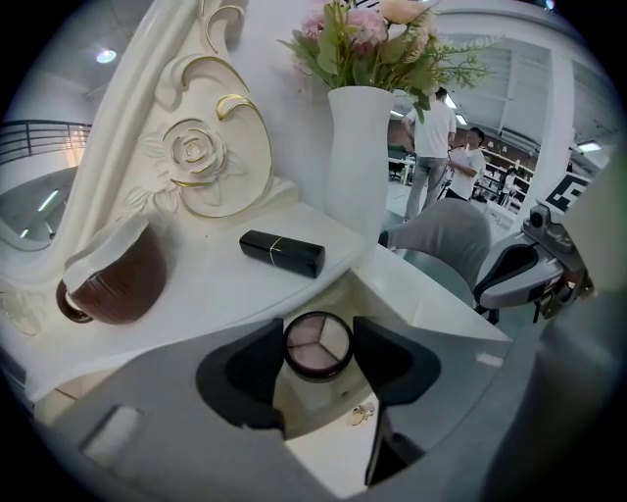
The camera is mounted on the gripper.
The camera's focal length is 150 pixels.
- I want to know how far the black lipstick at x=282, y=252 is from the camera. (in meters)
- Somewhere near 0.11 meters.
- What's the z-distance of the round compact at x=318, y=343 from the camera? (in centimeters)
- It's roughly 9 centimeters from the lens.
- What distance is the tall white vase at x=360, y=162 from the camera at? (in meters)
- Roughly 0.15 meters from the viewpoint.
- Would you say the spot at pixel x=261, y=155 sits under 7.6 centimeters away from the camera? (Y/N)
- N
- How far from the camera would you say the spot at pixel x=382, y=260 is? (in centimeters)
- It's roughly 25 centimeters from the lens.
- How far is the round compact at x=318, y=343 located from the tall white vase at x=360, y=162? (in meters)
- Roughly 0.18 meters.
